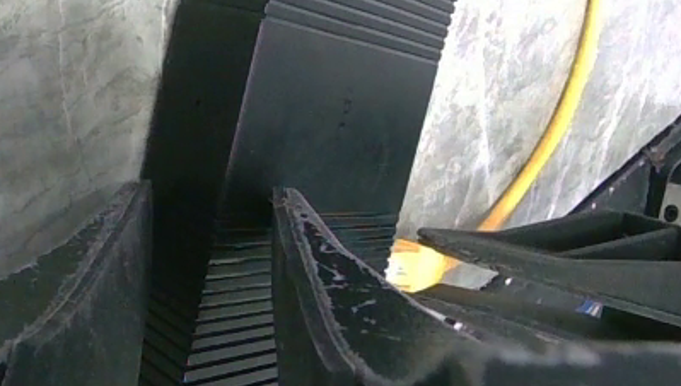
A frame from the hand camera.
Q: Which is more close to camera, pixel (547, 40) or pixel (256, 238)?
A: pixel (256, 238)
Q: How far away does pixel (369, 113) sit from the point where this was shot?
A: 16.7 cm
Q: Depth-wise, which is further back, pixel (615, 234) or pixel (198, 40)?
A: pixel (615, 234)
